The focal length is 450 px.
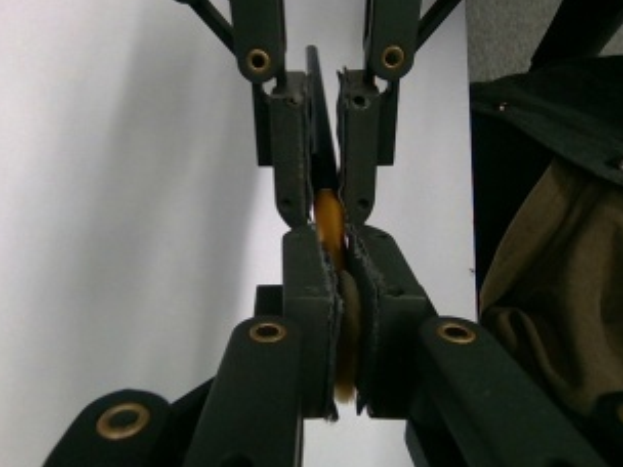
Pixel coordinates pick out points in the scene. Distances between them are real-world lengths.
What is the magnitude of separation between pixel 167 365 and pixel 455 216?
158 millimetres

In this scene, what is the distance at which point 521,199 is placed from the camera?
1.133 ft

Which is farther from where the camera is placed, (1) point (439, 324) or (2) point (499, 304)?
(2) point (499, 304)

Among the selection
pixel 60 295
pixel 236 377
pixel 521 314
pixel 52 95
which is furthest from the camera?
pixel 521 314

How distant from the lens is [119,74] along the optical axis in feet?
0.76

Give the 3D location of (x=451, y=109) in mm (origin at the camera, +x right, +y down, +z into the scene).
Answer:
(77, -68, 246)

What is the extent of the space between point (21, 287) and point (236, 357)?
0.18 meters

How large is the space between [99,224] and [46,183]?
3.5cm

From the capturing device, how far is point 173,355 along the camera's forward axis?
201 millimetres

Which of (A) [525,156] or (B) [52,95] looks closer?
(B) [52,95]

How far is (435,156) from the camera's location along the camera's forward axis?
238 mm

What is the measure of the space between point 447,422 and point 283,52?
8.7 cm

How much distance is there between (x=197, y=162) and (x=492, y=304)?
0.782ft

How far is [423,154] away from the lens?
0.778 feet

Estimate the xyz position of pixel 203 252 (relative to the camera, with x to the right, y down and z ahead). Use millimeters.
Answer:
(-52, 9, 213)

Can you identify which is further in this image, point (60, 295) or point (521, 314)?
point (521, 314)

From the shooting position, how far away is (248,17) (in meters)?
0.10

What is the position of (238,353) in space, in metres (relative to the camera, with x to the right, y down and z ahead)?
(-0.011, 0.018, 0.066)

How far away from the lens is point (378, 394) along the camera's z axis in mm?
83

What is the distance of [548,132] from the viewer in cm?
34.0

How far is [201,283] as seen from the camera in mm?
210

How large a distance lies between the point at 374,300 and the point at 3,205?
209 mm

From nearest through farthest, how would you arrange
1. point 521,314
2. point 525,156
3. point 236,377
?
point 236,377
point 521,314
point 525,156
